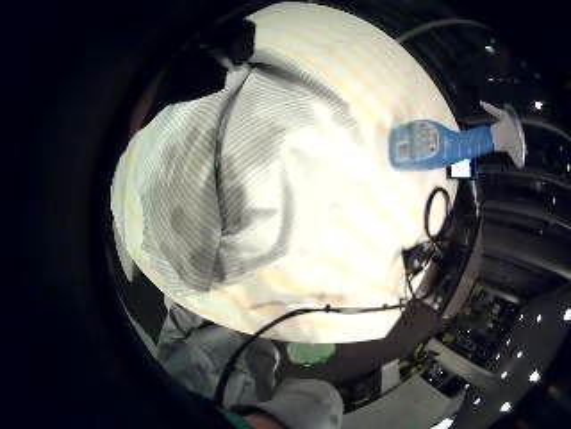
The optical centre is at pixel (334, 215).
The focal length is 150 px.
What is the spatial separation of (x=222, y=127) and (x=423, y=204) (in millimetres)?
403

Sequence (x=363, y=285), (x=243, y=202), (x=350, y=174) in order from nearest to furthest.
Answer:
1. (x=243, y=202)
2. (x=350, y=174)
3. (x=363, y=285)

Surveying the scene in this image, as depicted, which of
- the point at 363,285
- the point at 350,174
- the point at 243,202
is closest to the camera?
the point at 243,202

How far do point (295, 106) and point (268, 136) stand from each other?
2.17 inches

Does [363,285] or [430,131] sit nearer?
[430,131]

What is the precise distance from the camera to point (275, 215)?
16.2cm

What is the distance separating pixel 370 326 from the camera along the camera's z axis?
31.2 centimetres

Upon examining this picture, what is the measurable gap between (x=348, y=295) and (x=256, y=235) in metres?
0.205

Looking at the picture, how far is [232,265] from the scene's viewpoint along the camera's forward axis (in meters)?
0.141

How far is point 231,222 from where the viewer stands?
136mm

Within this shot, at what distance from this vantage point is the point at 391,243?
279 mm

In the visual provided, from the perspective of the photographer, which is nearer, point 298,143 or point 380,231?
point 298,143

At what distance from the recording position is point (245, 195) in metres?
0.141

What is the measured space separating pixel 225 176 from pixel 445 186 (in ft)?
1.656

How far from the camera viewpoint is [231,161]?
0.414 ft

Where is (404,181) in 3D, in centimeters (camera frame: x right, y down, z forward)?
(14.0, -7.1, 27.0)

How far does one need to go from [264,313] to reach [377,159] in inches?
12.73

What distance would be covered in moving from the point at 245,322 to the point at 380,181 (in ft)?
1.129

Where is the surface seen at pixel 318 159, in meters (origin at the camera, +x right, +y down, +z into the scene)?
(-0.021, -0.071, 0.175)

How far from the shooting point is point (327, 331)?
25.5cm

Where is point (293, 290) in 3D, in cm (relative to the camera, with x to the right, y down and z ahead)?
(-6.5, 11.6, 20.6)

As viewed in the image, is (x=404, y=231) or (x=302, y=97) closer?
(x=302, y=97)

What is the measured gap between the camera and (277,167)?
0.505 feet
